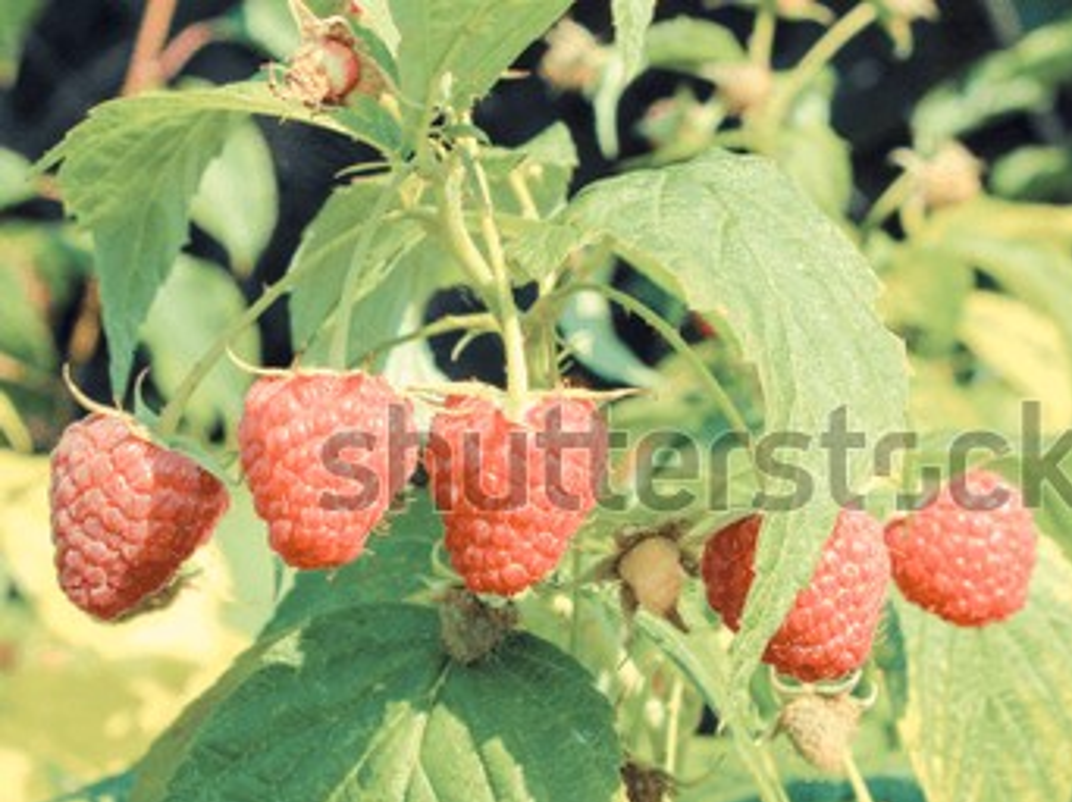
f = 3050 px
[request] I want the one farther from the camera, the green leaf near (769, 324) or the point at (111, 646).
a. the point at (111, 646)
b. the green leaf near (769, 324)
[reply] a
[request] What's the depth of the point at (343, 70) in this frame?
a. 32.8 cm
b. 17.6 cm
c. 113.4 cm
d. 61.0 cm
[reply] a
[request] Need depth of the ripe red raspberry near (123, 515) from the camera.
a. 22.7 cm
b. 15.8 cm
c. 32.7 cm
d. 10.9 cm
[reply] c
